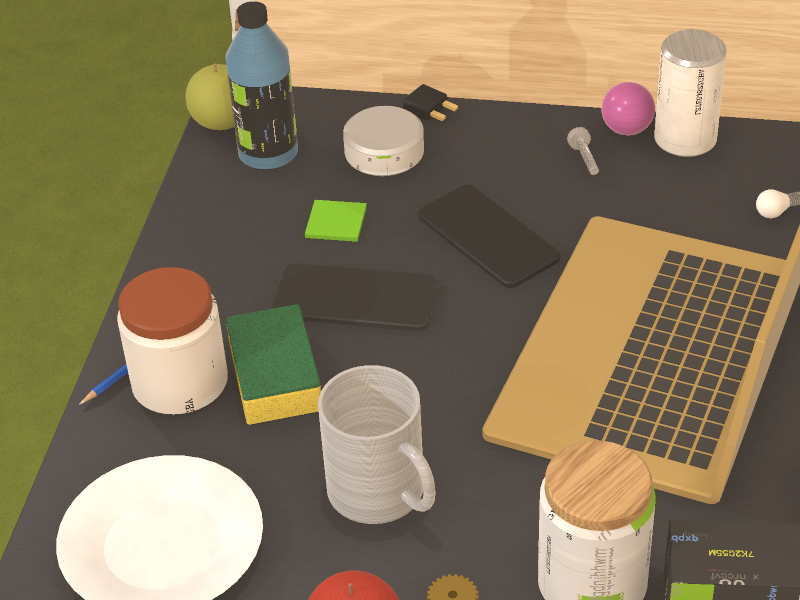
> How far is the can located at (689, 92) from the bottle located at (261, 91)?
1.4 ft
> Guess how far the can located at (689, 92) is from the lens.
5.7 ft
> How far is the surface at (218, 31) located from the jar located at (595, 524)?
8.3 ft
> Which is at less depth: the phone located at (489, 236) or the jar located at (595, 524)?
The jar
